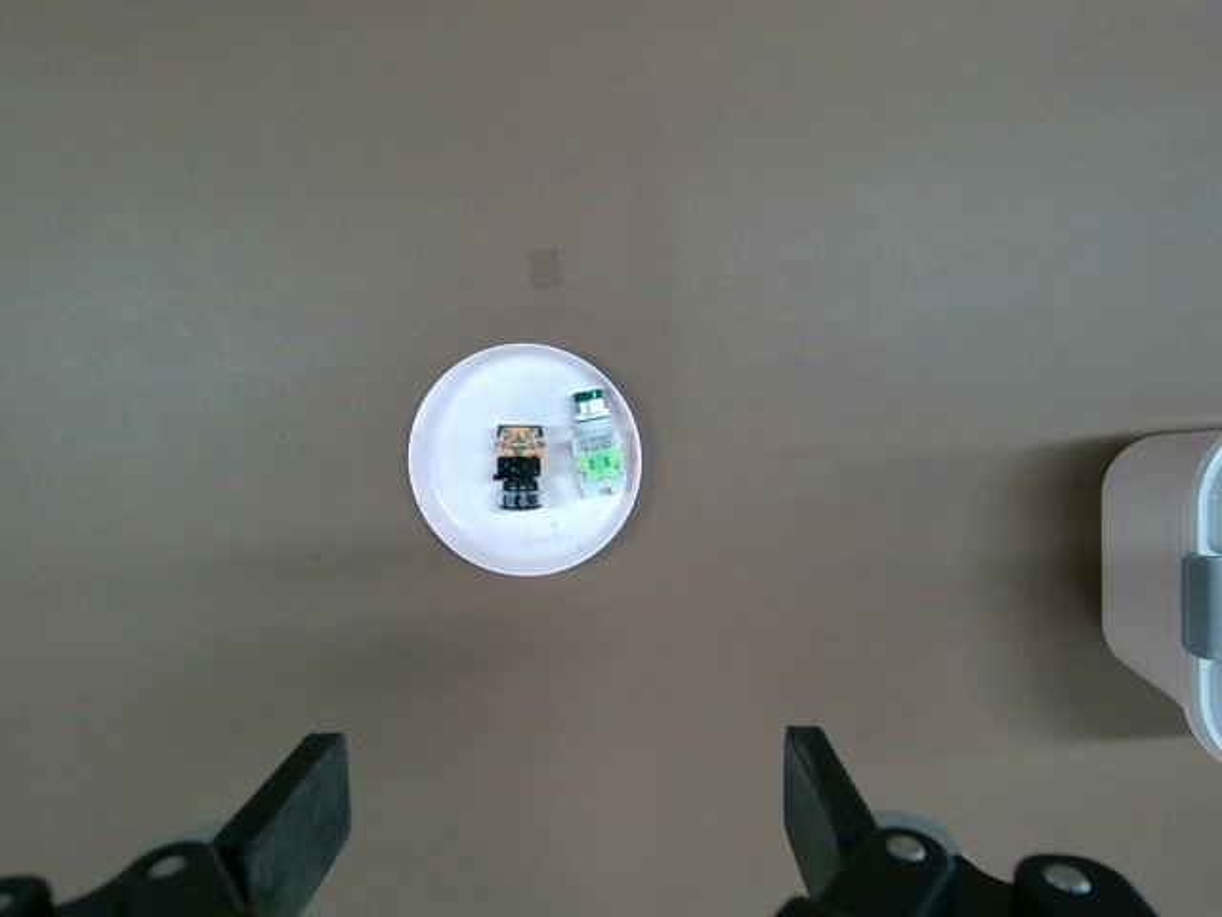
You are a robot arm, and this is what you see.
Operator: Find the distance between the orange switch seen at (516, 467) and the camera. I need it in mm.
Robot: That's 579 millimeters.
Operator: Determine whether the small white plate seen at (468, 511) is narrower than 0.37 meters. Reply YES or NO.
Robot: YES.
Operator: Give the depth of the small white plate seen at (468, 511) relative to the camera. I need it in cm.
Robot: 60.4 centimeters from the camera.
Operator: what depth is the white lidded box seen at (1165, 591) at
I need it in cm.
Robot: About 49.9 centimeters.
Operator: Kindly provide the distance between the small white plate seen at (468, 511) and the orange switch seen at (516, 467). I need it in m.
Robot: About 0.061 meters, straight-line.
